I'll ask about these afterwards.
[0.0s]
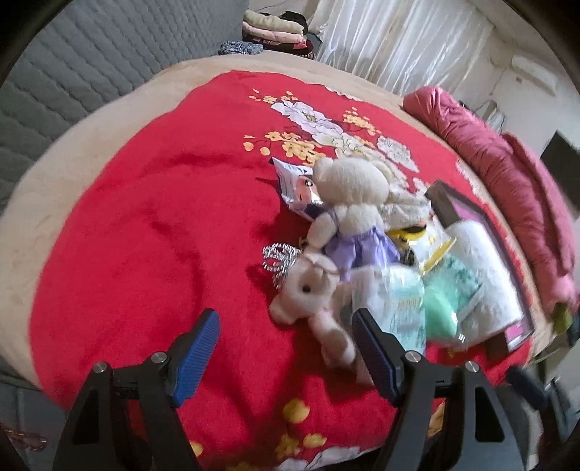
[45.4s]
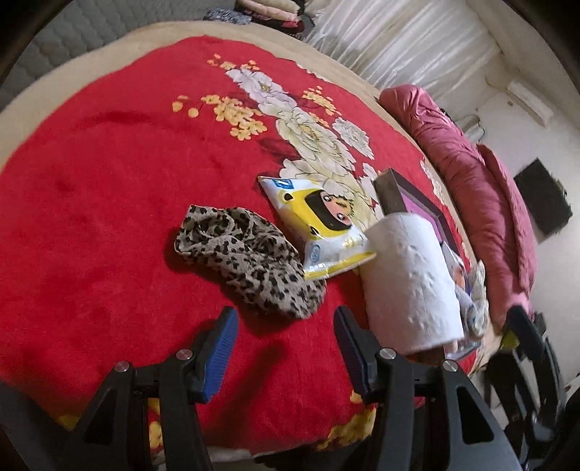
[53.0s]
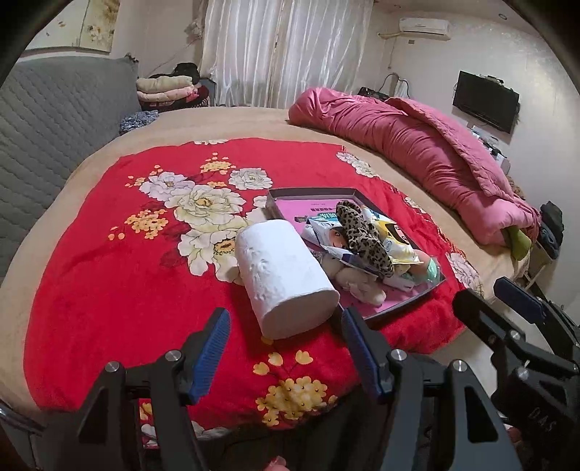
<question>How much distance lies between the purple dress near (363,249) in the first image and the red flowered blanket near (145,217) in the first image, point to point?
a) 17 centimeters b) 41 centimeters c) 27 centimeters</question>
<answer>a) 17 centimeters</answer>
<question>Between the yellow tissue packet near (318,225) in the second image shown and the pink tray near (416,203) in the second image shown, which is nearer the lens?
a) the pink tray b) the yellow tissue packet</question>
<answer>b) the yellow tissue packet</answer>
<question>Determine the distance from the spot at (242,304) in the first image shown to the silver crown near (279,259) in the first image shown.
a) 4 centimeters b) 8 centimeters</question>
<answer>a) 4 centimeters</answer>
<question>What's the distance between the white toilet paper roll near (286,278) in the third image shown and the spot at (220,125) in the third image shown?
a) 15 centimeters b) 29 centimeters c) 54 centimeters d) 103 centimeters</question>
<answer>d) 103 centimeters</answer>
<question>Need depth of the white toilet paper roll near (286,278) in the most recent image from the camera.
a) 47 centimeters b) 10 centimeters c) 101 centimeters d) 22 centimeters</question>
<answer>d) 22 centimeters</answer>
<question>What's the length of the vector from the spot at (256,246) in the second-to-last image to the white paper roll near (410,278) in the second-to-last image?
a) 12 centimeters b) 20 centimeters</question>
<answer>a) 12 centimeters</answer>
